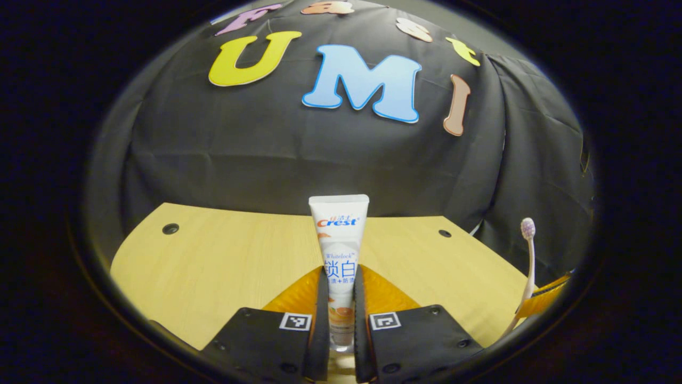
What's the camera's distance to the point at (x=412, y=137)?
0.575 meters

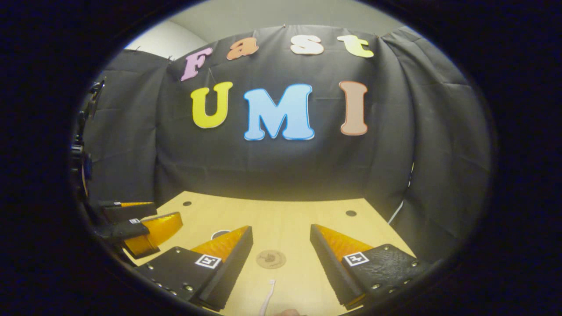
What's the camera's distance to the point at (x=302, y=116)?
0.621 meters

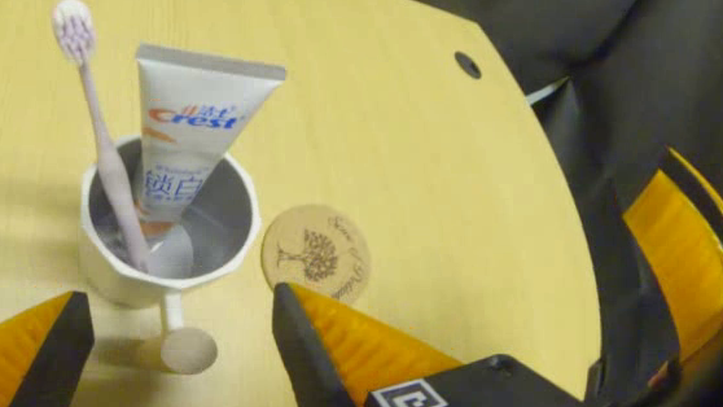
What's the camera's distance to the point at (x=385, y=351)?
0.118 meters

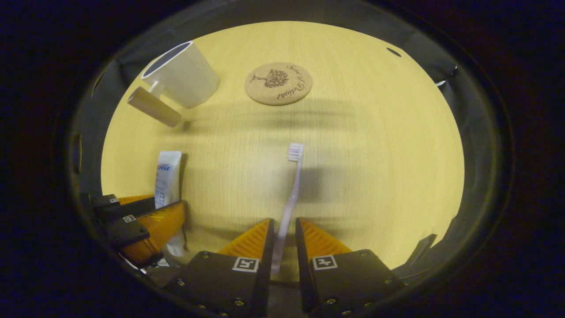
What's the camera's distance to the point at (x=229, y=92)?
0.159 meters

